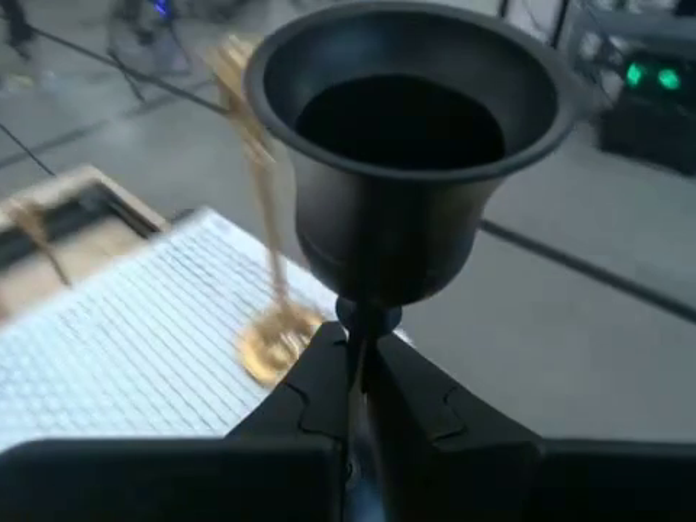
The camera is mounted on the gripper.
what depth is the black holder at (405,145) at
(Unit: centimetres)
9.4 centimetres.
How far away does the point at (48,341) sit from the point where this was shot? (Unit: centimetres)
32.0 centimetres.
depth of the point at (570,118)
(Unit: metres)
0.070 metres.
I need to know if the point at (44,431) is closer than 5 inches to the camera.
No.
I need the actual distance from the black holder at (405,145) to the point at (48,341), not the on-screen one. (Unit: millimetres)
328 millimetres.
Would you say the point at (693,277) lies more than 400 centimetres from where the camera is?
No.
